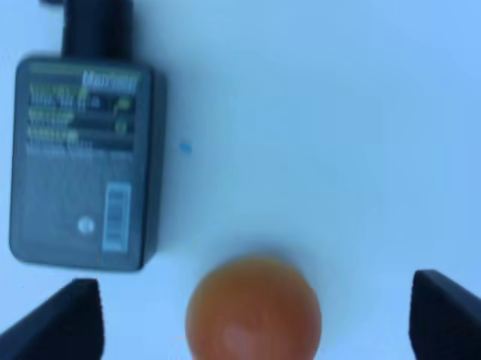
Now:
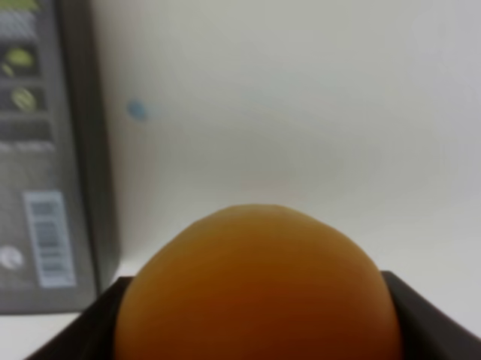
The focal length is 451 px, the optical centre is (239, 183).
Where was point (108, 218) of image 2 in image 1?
[151, 216]
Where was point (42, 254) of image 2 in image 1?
[108, 226]
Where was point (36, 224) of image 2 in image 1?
[110, 205]
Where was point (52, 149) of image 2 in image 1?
[131, 159]
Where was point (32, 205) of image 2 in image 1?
[110, 192]
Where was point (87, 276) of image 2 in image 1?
[134, 246]
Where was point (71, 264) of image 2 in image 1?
[125, 235]
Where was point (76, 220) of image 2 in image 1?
[135, 206]
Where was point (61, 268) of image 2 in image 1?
[119, 237]
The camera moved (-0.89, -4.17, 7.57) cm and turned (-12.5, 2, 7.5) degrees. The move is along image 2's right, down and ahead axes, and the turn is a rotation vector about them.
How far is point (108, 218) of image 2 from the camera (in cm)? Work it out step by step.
Same point in image 1: (151, 216)
Lens distortion: small
Corrected for the turn = (151, 216) rotated by (12.5, -2, -7.5) degrees = (133, 130)
Disparity in y = 130 - 218 = -88 px
Pixels from centre = 130 - 183 = -53 px
Depth = (focal length · move down - pixels from centre · move ahead) / disparity = (451 · (-4.17) - (-53) · 7.57) / (-88) = (-1880.67 - (-401.21)) / (-88) = -1479.46 / (-88) = 16.8 cm
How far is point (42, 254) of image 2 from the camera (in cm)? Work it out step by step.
Same point in image 1: (108, 226)
Lens distortion: small
Corrected for the turn = (108, 226) rotated by (12.5, -2, -7.5) degrees = (91, 145)
Disparity in y = 145 - 254 = -109 px
Pixels from centre = 145 - 183 = -38 px
Depth = (focal length · move down - pixels from centre · move ahead) / disparity = (451 · (-4.17) - (-38) · 7.57) / (-109) = (-1880.67 - (-287.66)) / (-109) = -1593.01 / (-109) = 14.6 cm
